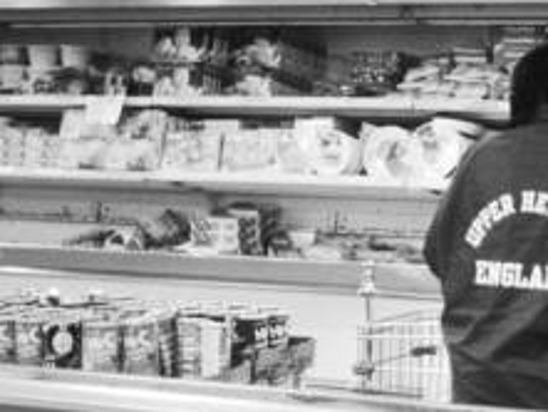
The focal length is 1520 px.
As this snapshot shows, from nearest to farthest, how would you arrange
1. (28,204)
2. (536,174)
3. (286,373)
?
(536,174) < (286,373) < (28,204)

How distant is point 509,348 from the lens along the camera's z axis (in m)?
3.11

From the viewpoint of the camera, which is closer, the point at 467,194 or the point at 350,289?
the point at 467,194

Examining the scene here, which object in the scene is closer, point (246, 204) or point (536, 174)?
point (536, 174)

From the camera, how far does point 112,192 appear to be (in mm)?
7281

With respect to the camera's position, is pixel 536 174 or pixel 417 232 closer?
pixel 536 174

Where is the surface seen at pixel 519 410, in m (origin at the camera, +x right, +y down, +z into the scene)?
(0.44, 0.37, 2.71)

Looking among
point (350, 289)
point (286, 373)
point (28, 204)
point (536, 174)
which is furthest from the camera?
point (28, 204)

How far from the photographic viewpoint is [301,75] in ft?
21.2

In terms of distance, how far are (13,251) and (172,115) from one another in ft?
3.22

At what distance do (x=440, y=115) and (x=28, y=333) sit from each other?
281 cm

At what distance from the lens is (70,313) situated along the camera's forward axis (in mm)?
3724

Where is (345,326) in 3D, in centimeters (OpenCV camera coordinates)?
(29, 49, 619)

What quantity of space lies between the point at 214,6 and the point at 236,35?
1.59 ft

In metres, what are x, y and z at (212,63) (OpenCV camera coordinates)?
(-0.26, -0.60, 6.52)

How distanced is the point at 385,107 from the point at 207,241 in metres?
1.10

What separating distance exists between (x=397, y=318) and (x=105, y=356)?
107 centimetres

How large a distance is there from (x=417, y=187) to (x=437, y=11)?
80 centimetres

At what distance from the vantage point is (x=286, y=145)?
6238 mm

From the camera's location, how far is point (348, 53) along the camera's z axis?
6.64 metres

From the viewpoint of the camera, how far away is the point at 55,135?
22.9 feet

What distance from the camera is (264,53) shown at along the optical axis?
21.0 ft

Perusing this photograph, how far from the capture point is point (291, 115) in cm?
661
